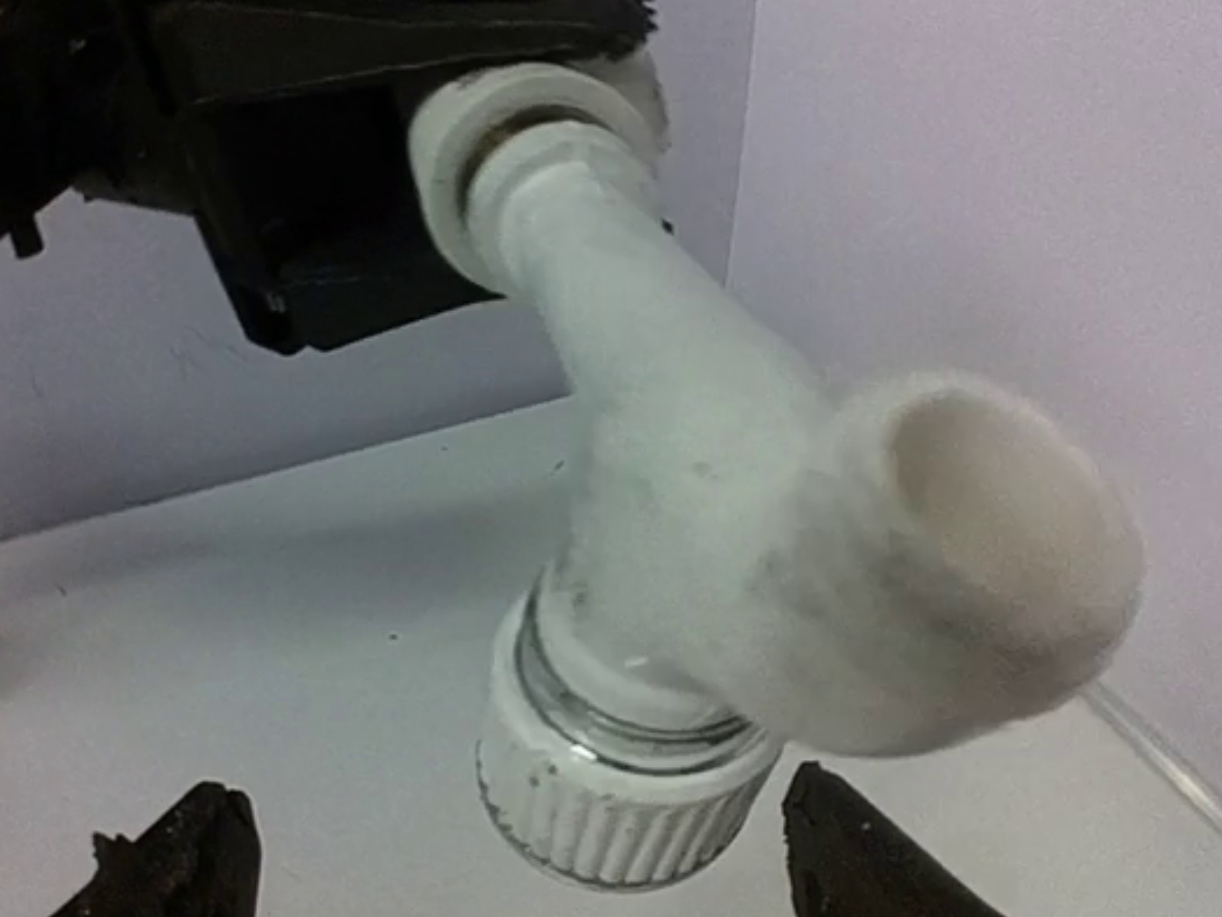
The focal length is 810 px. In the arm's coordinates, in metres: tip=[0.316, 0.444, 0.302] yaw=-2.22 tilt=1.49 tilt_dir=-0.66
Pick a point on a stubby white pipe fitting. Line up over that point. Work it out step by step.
Stubby white pipe fitting: pixel (901, 568)
Going straight down, the gripper lands at: (532, 825)
Error right in the image ≈ 0.016 m
Error up in the image ≈ -0.021 m (as if seen from straight overhead; perspective puts the point's pixel above the landing spot)
Image right, in the arm's axes = (cos(yaw), sin(yaw)) = (cos(-2.22), sin(-2.22)) = (-0.605, -0.797)
Image up, in the arm's axes = (-sin(yaw), cos(yaw)) = (0.797, -0.605)
Move = error right × image right + error up × image up = 0.016 × (-0.605, -0.797) + (-0.021) × (0.797, -0.605) = (-0.026, 0.000) m
New position = tip + move = (0.316, 0.444) + (-0.026, 0.000) = (0.290, 0.444) m
Length of the move = √((-0.026)² + 0.000²) = 0.026 m
Lined up before moving (within 0.02 m)? 0.026 ≥ 0.02, so no
